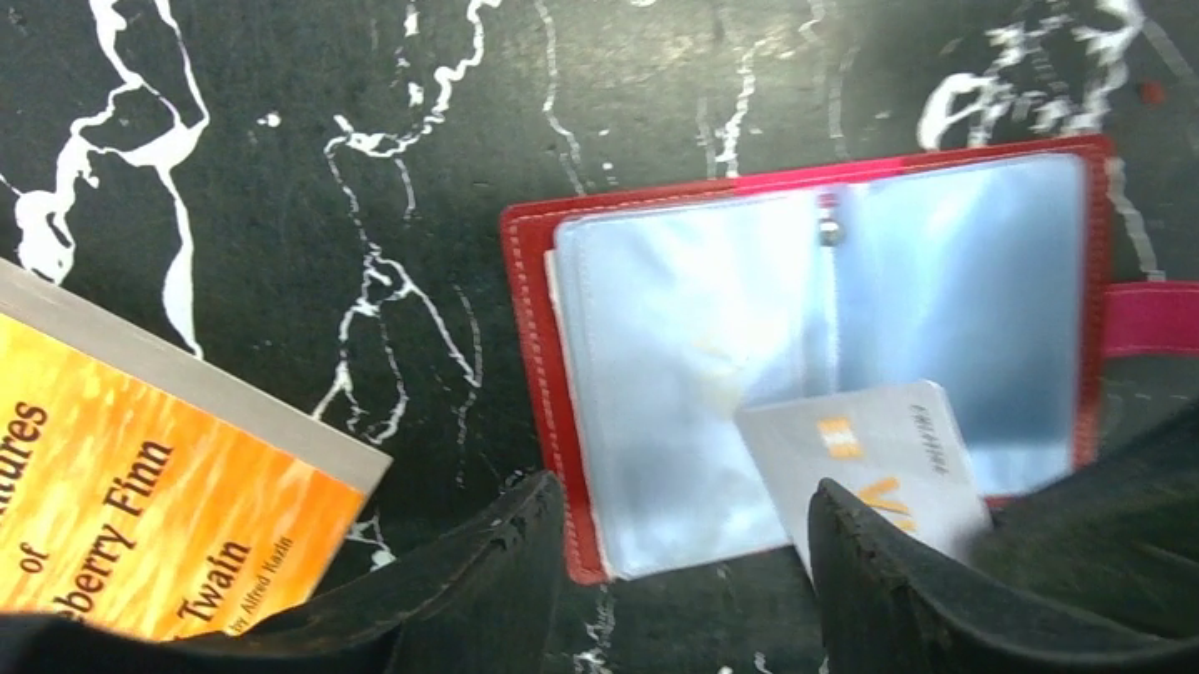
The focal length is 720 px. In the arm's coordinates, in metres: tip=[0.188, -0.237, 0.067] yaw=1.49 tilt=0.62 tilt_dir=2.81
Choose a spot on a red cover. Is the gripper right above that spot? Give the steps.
Red cover: pixel (1156, 329)
Spot straight below the gripper: (659, 437)
Error right in the image ≈ 0.144 m
Error up in the image ≈ 0.024 m
Image right, in the arm's axes = (cos(yaw), sin(yaw)) = (cos(1.49), sin(1.49)) = (0.081, 0.997)
Image up, in the arm's axes = (-sin(yaw), cos(yaw)) = (-0.997, 0.081)
Move = error right × image right + error up × image up = 0.144 × (0.081, 0.997) + 0.024 × (-0.997, 0.081) = (-0.012, 0.146) m
Goal = tip + move = (0.188, -0.237) + (-0.012, 0.146) = (0.176, -0.091) m
Distance to move = √((-0.012)² + 0.146²) = 0.146 m
Lined up (within 0.02 m)? 0.146 ≥ 0.02, so no
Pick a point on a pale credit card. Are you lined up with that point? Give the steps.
Pale credit card: pixel (871, 437)
Spot straight below the gripper: (659, 437)
Error right in the image ≈ 0.046 m
Error up in the image ≈ 0.006 m
Image right, in the arm's axes = (cos(yaw), sin(yaw)) = (cos(1.49), sin(1.49)) = (0.081, 0.997)
Image up, in the arm's axes = (-sin(yaw), cos(yaw)) = (-0.997, 0.081)
Move = error right × image right + error up × image up = 0.046 × (0.081, 0.997) + 0.006 × (-0.997, 0.081) = (-0.002, 0.046) m
Goal = tip + move = (0.188, -0.237) + (-0.002, 0.046) = (0.186, -0.191) m
Distance to move = √((-0.002)² + 0.046²) = 0.046 m
Lined up (within 0.02 m)? 0.046 ≥ 0.02, so no
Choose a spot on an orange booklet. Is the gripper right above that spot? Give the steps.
Orange booklet: pixel (184, 491)
Spot straight below the gripper: (659, 437)
Error right in the image ≈ -0.110 m
Error up in the image ≈ -0.006 m
Image right, in the arm's axes = (cos(yaw), sin(yaw)) = (cos(1.49), sin(1.49)) = (0.081, 0.997)
Image up, in the arm's axes = (-sin(yaw), cos(yaw)) = (-0.997, 0.081)
Move = error right × image right + error up × image up = -0.110 × (0.081, 0.997) + (-0.006) × (-0.997, 0.081) = (-0.003, -0.110) m
Goal = tip + move = (0.188, -0.237) + (-0.003, -0.110) = (0.185, -0.347) m
Distance to move = √((-0.003)² + (-0.110)²) = 0.110 m
Lined up (within 0.02 m)? 0.110 ≥ 0.02, so no
